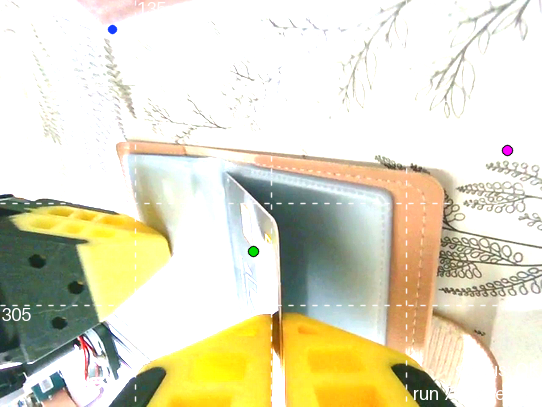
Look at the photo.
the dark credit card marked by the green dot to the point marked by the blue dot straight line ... 11.6 centimetres
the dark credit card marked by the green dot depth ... 11.7 centimetres
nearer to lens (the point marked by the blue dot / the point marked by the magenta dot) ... the point marked by the magenta dot
